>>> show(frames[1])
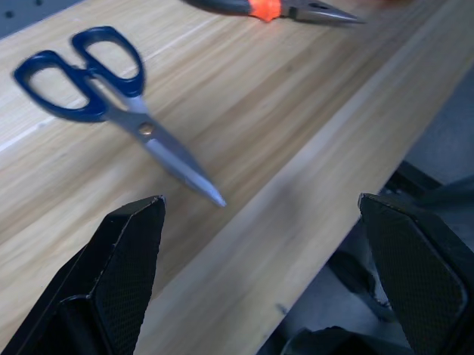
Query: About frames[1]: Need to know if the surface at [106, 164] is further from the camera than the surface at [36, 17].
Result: No.
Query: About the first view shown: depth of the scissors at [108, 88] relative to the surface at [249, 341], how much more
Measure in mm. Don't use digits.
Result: Sixty-nine millimetres.
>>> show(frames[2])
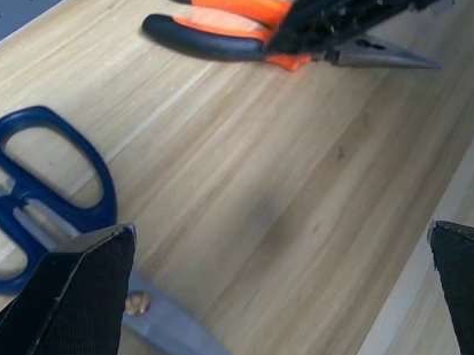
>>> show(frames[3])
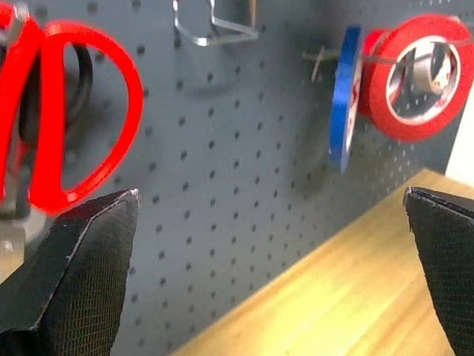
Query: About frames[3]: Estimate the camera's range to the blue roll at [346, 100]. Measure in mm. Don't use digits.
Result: Two hundred seventy-three millimetres.
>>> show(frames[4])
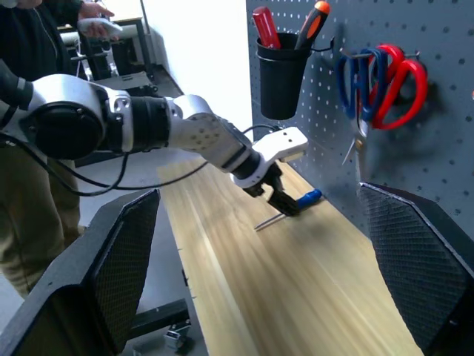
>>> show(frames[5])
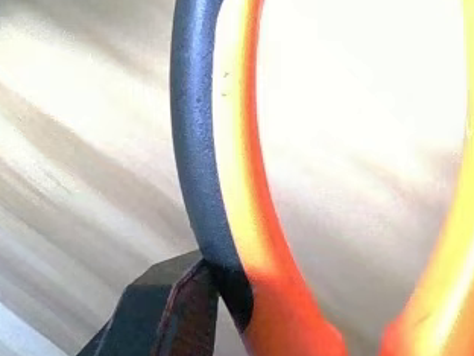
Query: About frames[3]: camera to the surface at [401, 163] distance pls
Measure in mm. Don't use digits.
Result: Five hundred forty millimetres.
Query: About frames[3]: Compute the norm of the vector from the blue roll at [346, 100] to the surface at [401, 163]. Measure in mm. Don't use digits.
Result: Three hundred five millimetres.
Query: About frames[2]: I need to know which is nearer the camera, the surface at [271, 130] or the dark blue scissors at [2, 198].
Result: The dark blue scissors at [2, 198].
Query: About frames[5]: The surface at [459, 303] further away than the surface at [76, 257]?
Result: No.
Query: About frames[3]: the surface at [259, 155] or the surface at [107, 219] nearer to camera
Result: The surface at [107, 219].
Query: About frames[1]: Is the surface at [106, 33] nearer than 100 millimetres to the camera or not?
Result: No.
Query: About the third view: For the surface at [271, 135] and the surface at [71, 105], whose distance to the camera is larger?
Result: The surface at [271, 135].
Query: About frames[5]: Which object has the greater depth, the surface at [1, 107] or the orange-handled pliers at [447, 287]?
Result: The surface at [1, 107].
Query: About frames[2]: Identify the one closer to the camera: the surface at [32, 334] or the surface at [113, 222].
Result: The surface at [32, 334].
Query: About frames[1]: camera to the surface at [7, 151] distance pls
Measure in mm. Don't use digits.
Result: One hundred eighty-nine millimetres.
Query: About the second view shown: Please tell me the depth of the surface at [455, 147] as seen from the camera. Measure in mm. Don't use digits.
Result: Two hundred thirty-four millimetres.
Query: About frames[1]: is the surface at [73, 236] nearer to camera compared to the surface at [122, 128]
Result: Yes.
